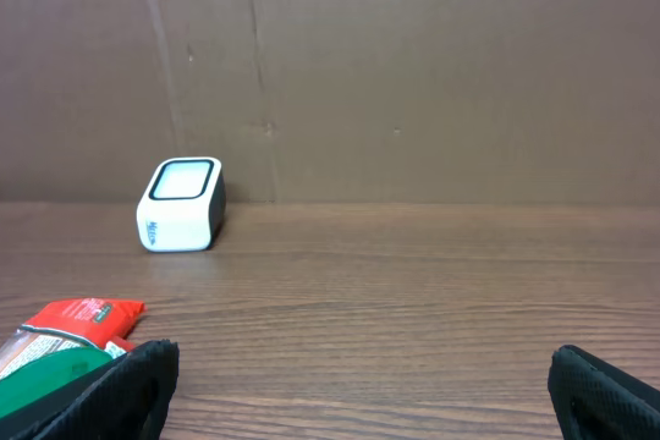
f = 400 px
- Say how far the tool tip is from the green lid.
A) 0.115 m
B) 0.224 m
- B) 0.224 m
